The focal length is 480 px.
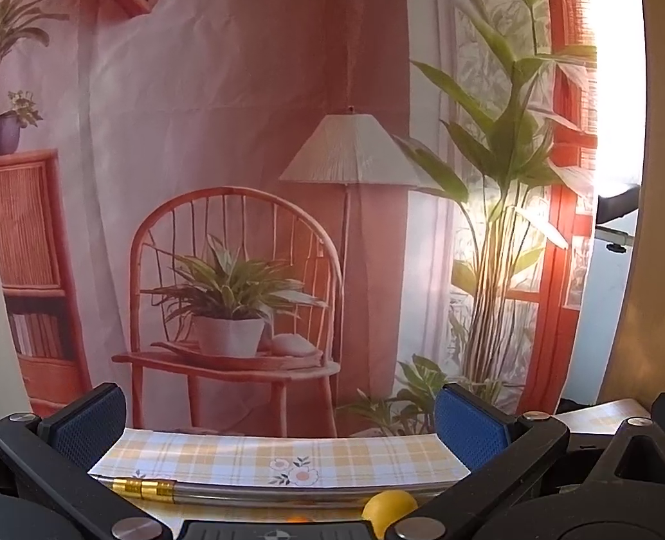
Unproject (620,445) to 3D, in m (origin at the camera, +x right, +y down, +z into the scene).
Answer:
(0.059, 0.035, 0.080)

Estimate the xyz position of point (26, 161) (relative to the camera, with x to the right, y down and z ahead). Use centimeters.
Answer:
(-60.0, -21.9, 79.8)

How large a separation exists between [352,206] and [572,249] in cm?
44.3

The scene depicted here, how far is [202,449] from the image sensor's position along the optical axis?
2.036 ft

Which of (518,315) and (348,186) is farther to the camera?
(518,315)

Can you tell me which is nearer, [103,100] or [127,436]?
[127,436]

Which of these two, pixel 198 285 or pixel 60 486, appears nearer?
pixel 60 486

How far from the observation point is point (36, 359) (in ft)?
3.033

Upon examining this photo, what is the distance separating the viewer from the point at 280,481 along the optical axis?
569mm

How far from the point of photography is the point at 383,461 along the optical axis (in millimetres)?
616

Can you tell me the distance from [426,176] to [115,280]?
622mm

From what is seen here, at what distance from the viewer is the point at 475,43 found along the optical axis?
0.755m

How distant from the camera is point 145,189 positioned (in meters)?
0.826

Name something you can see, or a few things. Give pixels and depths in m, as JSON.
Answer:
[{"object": "printed backdrop", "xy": [236, 128], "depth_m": 0.797}]

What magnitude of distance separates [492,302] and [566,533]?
88.2 centimetres

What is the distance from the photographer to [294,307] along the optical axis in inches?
35.53

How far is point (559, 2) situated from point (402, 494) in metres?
0.853

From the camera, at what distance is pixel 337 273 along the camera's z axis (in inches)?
34.75
